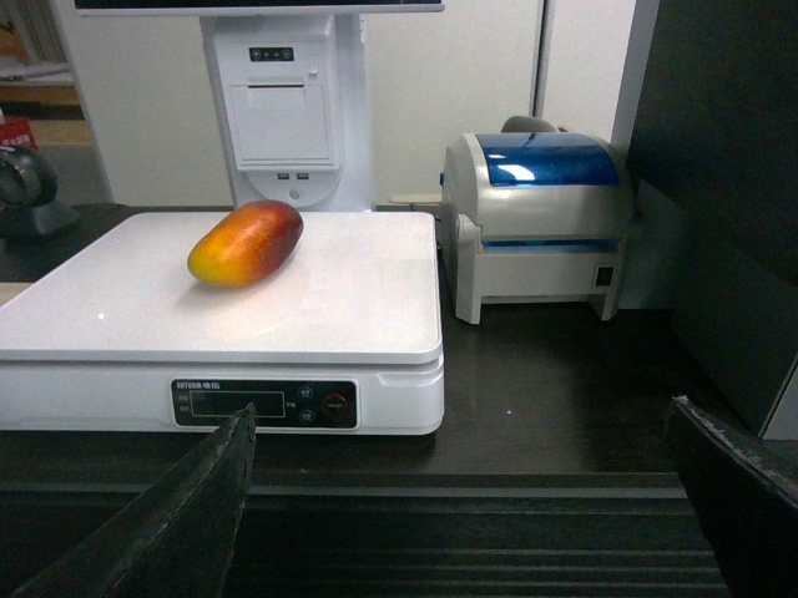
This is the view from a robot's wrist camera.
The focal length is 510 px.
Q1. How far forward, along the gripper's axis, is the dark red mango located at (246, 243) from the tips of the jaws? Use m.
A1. 0.300m

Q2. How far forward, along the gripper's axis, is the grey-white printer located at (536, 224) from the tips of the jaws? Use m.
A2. 0.391m

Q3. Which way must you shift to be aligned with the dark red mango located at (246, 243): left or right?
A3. Left

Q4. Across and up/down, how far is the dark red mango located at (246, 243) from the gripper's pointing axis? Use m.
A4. 0.144m left, 0.088m down

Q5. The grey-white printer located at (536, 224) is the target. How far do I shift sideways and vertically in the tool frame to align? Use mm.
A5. 110mm right, 105mm down

